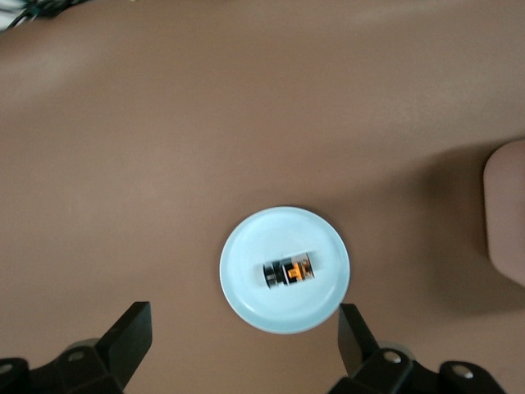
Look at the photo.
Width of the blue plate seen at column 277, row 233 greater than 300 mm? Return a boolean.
false
